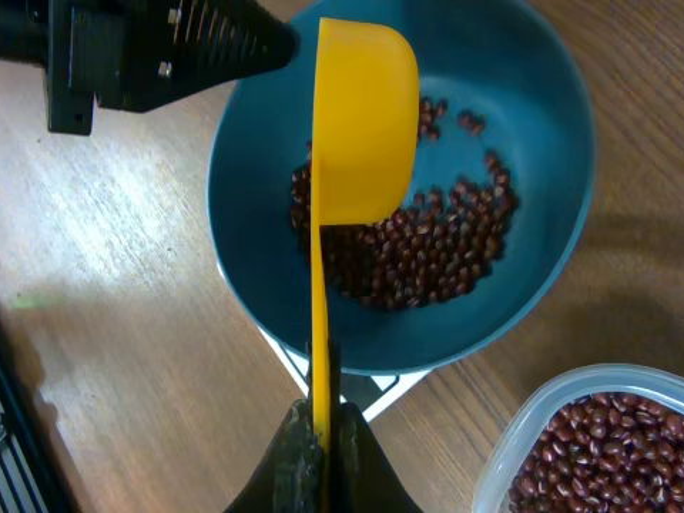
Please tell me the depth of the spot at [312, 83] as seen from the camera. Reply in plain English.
From the lens, the spot at [312, 83] is about 24.3cm away.

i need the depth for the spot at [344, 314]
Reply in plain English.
From where the picture was taken, the spot at [344, 314] is about 24.5cm away.

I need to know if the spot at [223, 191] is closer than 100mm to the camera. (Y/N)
N

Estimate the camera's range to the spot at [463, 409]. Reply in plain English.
The distance from the camera to the spot at [463, 409] is 26.8cm.

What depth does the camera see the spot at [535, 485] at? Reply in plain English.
In camera coordinates, the spot at [535, 485] has a depth of 21.1cm.

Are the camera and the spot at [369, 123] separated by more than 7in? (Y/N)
N

